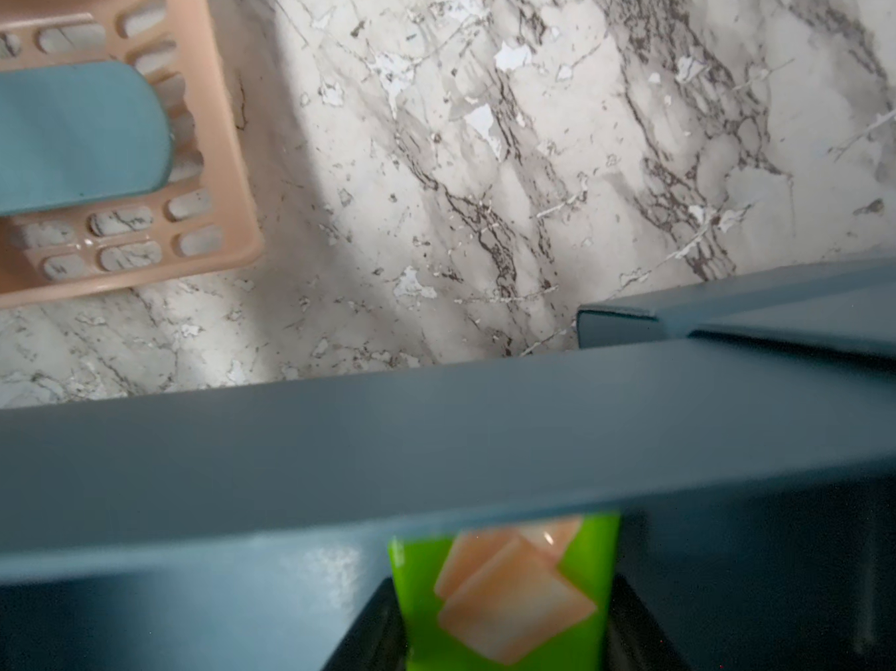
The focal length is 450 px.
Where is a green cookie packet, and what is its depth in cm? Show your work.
Pixel: (503, 592)
Endpoints: (407, 634), (603, 634)
Size in pixels = 603 − 407 = 196 px
Actual size ≈ 3.3 cm
Depth = focal length × actual size ÷ size in pixels = 450 × 3.3 ÷ 196 = 7.6 cm
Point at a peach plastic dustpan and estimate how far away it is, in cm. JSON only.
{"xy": [70, 260], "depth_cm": 14.7}
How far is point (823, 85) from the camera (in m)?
0.172
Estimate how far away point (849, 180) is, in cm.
17.9
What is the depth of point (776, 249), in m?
0.178
